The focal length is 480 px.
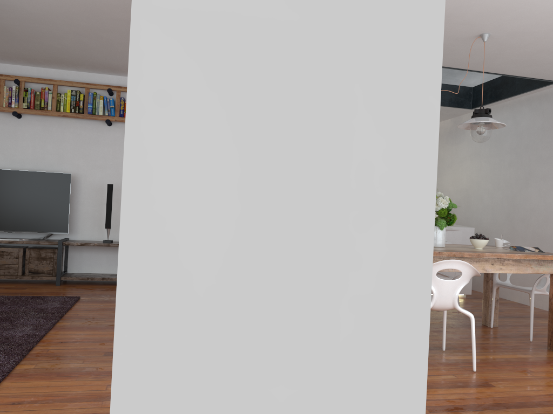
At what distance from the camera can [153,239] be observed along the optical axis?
1105 mm

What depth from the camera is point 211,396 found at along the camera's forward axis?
1.13 m

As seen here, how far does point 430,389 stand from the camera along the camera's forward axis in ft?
8.84

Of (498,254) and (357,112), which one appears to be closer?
(357,112)

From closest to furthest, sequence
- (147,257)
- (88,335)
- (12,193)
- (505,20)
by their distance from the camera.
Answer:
(147,257), (88,335), (505,20), (12,193)

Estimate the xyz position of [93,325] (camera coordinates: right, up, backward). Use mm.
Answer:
(-1422, -919, -3714)

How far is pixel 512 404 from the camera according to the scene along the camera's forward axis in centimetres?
254

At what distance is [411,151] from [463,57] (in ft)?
12.5

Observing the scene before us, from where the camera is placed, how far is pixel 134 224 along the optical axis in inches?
43.1

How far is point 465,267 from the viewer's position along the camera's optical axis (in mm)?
3012

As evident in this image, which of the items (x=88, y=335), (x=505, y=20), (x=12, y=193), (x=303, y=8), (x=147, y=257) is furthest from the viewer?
(x=12, y=193)

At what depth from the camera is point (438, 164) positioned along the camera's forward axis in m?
7.61

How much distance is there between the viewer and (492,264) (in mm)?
3480

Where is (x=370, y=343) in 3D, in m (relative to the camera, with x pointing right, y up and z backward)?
(0.24, -0.35, -1.22)

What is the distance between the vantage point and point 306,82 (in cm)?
118

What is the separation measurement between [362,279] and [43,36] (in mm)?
4502

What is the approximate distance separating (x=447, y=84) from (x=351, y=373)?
20.1 ft

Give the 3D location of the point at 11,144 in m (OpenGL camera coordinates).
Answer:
(-3.08, 0.73, -5.58)

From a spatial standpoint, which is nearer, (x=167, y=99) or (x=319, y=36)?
(x=167, y=99)

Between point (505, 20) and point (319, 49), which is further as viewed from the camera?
point (505, 20)

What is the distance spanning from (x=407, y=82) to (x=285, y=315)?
67cm

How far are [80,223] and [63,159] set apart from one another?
0.80 meters

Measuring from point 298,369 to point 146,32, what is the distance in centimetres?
88
